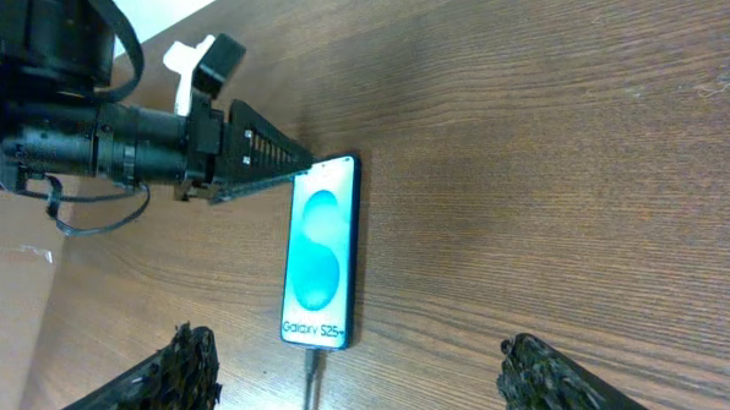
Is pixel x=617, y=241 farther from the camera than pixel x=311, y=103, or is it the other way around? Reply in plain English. The more distant is pixel x=311, y=103.
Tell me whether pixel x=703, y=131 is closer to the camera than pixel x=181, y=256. yes
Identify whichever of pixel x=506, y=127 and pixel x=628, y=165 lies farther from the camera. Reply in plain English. That would be pixel x=506, y=127.
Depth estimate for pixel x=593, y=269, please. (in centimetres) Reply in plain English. Roughly 21.8 cm from the viewpoint.
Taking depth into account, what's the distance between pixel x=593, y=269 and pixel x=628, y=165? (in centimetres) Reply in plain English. Approximately 6.1 cm.
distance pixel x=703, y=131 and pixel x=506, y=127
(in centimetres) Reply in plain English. I'd say 10.4 cm.
